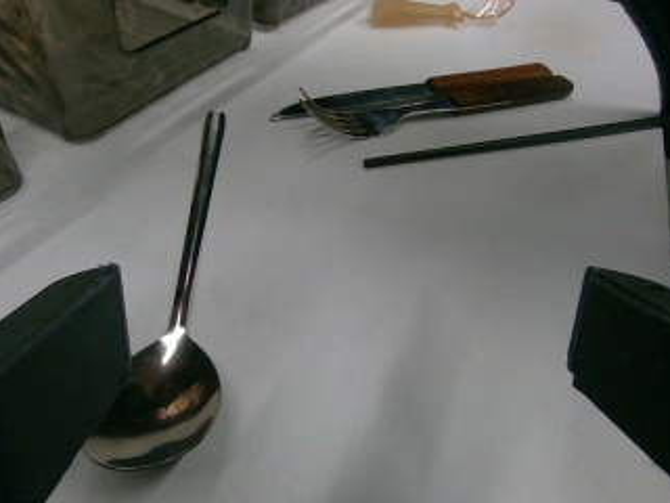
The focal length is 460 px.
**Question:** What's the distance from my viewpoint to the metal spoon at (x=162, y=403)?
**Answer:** About 117 mm

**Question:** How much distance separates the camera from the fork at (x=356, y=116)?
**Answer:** About 257 mm

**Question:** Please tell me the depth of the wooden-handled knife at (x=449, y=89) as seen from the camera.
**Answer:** About 285 mm

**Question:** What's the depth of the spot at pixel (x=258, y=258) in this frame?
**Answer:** About 181 mm

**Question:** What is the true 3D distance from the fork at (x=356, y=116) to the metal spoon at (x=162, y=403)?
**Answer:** About 191 mm

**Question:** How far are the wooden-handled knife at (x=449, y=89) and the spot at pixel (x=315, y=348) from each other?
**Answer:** About 200 mm

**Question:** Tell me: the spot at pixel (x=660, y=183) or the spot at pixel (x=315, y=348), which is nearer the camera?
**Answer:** The spot at pixel (x=315, y=348)

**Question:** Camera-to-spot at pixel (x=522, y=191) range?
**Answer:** About 238 mm

